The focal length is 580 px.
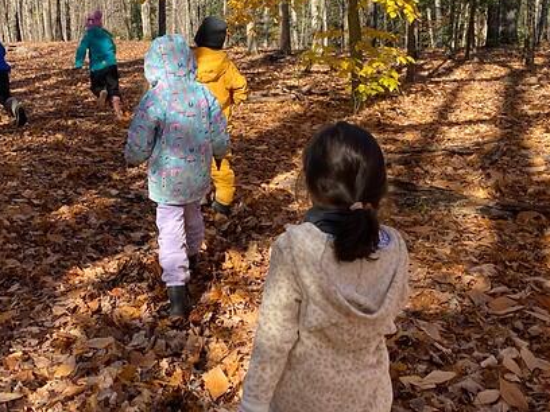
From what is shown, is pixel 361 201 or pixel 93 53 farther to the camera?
pixel 93 53

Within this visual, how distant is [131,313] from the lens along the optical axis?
4.43 meters

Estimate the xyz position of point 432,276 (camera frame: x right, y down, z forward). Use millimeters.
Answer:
(1219, 546, 5012)

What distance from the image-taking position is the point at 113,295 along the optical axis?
183 inches

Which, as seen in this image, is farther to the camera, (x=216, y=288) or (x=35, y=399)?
(x=216, y=288)

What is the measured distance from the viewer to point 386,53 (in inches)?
348

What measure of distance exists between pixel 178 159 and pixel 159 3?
7456mm

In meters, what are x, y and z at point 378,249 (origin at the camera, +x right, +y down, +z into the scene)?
(0.33, 0.14, 2.03)

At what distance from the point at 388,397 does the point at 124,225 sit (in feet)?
13.2

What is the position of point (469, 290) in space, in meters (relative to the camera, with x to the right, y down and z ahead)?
(1.44, 0.62, 4.82)

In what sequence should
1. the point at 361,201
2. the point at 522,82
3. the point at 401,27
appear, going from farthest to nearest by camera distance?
1. the point at 401,27
2. the point at 522,82
3. the point at 361,201

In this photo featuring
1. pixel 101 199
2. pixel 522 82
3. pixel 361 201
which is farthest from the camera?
pixel 522 82

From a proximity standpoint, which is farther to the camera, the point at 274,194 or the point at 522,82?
the point at 522,82

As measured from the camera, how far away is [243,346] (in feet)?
13.4

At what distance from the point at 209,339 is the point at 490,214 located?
10.7ft

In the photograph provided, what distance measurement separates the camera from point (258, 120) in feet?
31.6

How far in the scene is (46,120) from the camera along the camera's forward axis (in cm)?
920

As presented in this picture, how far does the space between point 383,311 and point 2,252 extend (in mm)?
4198

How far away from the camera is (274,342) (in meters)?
2.09

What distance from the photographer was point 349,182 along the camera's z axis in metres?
1.96

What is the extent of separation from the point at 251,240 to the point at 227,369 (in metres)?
1.86

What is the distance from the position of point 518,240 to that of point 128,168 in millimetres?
4349

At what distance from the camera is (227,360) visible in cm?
396
